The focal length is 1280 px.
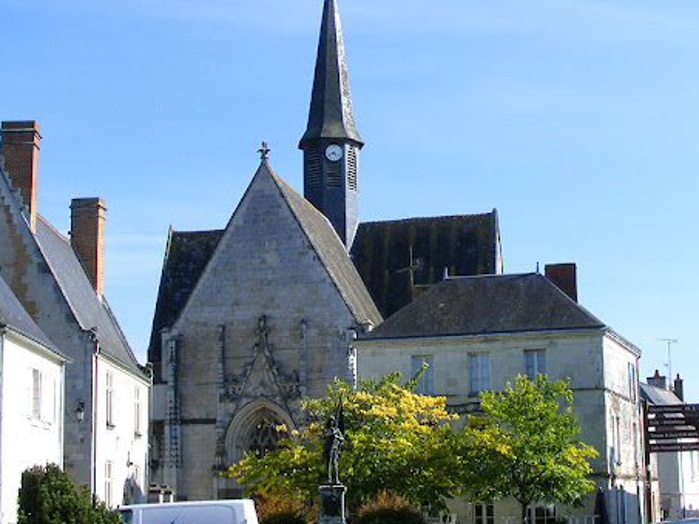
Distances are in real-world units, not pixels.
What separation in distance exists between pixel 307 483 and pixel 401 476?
2.23m

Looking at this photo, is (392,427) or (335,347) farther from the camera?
(335,347)

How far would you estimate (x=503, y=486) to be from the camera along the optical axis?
31.7 meters

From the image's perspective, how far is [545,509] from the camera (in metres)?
34.5

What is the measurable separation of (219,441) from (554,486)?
11588mm

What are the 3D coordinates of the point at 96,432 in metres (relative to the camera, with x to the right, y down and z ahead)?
(-5.93, 4.00, 30.31)

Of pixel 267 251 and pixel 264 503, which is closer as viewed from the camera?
pixel 264 503

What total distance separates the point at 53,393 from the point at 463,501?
12468 millimetres

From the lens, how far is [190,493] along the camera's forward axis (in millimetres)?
39248

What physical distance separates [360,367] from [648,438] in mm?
9263

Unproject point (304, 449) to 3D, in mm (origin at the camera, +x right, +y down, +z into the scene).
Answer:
(-1085, 4555, 31251)

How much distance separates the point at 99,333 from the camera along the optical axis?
107 feet

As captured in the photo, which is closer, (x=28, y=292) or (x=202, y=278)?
(x=28, y=292)

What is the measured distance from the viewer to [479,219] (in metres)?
44.0

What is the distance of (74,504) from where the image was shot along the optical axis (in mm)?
14856

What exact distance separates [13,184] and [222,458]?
11661 millimetres

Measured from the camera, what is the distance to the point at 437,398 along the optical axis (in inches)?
1290

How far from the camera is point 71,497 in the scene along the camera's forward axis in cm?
1486

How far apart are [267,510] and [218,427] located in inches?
438

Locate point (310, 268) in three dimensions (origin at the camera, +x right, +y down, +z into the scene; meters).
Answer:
(-1.18, 0.21, 39.16)

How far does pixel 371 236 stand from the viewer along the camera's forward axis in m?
44.8
